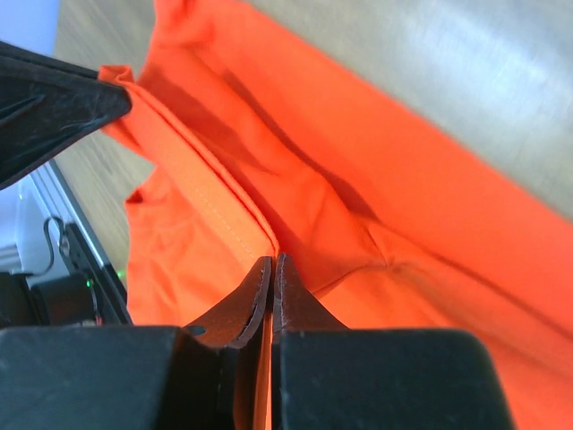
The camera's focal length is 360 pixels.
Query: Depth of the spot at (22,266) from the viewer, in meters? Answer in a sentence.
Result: The camera's distance to the spot at (22,266) comes out to 0.663 m.
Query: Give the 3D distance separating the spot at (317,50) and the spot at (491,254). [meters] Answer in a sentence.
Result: A string stretched from the spot at (317,50) to the spot at (491,254) would measure 0.136 m.
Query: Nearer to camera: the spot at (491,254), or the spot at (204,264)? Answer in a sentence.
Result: Measured from the camera, the closer of the spot at (491,254) and the spot at (204,264) is the spot at (491,254).
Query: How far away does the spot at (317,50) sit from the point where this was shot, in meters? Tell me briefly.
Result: The spot at (317,50) sits 0.193 m from the camera.
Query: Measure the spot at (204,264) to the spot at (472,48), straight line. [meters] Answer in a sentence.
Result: Measured point to point, the spot at (204,264) and the spot at (472,48) are 0.234 m apart.
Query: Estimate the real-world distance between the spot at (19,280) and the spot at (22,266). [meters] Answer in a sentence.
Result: The spot at (22,266) lies at a distance from the spot at (19,280) of about 0.361 m.
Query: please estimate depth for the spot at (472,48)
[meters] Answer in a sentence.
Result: From the viewpoint of this photo, the spot at (472,48) is 0.146 m away.
